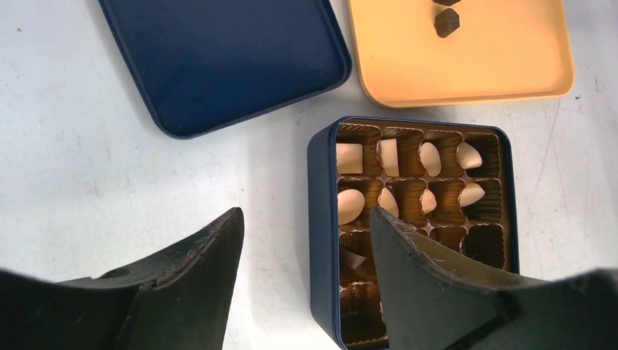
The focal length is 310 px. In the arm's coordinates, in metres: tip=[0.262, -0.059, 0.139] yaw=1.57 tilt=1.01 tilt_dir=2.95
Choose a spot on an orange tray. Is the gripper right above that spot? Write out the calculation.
Orange tray: at (503, 60)
Going straight down, the gripper lands at: (263, 210)
Error right in the picture ≈ 0.288 m
Error up in the picture ≈ 0.179 m
Picture right, in the arm's axes = (cos(yaw), sin(yaw)) = (cos(1.57), sin(1.57)) = (0.001, 1.000)
Picture up, in the arm's axes = (-sin(yaw), cos(yaw)) = (-1.000, 0.001)
Move = error right × picture right + error up × picture up = 0.288 × (0.001, 1.000) + 0.179 × (-1.000, 0.001) = (-0.179, 0.288) m
Goal = tip + move = (0.262, -0.059) + (-0.179, 0.288) = (0.083, 0.229) m
Distance to move = √((-0.179)² + 0.288²) = 0.339 m
Lined up (within 0.02 m)? 0.339 ≥ 0.02, so no
